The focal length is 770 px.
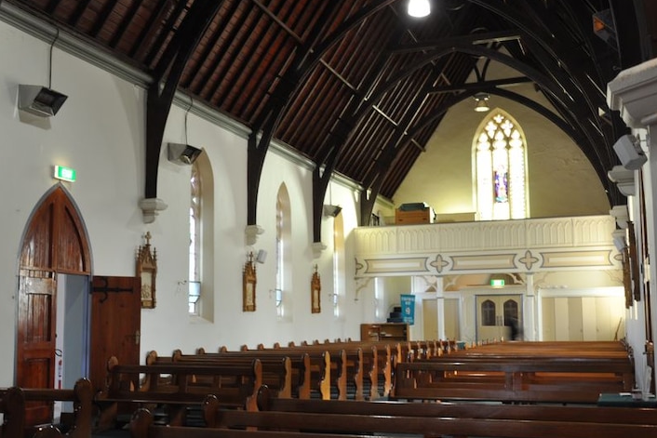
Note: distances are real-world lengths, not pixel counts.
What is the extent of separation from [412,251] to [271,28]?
7.57 meters

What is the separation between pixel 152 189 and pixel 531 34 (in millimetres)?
6634

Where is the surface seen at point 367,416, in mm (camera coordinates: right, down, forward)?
(201, 1025, 3958)

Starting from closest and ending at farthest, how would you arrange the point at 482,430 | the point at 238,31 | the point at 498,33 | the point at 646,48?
the point at 482,430, the point at 646,48, the point at 238,31, the point at 498,33

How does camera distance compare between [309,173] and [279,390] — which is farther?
[309,173]

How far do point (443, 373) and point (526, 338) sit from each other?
1077 centimetres

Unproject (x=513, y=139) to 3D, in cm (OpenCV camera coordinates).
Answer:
(539, -231, 2234)

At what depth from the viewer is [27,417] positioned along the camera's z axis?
8.65 m

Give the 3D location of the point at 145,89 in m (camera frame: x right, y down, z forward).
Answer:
(-2.70, -1.91, 11.35)

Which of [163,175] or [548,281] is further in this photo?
[548,281]

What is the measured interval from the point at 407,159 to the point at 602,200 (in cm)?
555

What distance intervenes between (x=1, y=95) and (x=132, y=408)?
3.77 m

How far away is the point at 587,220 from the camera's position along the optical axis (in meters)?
17.4

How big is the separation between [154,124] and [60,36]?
2087mm

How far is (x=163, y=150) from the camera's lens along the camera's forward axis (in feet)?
38.2

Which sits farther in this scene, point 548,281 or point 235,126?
point 548,281

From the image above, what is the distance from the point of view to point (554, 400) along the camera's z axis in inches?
289

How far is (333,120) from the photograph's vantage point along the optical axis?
17130mm

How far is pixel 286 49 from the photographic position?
46.2 ft

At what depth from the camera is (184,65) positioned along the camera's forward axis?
11222 millimetres

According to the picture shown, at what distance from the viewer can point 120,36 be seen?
34.6 feet

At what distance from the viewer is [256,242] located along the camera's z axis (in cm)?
1452

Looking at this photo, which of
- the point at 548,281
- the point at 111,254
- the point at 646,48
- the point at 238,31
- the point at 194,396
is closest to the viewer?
the point at 646,48
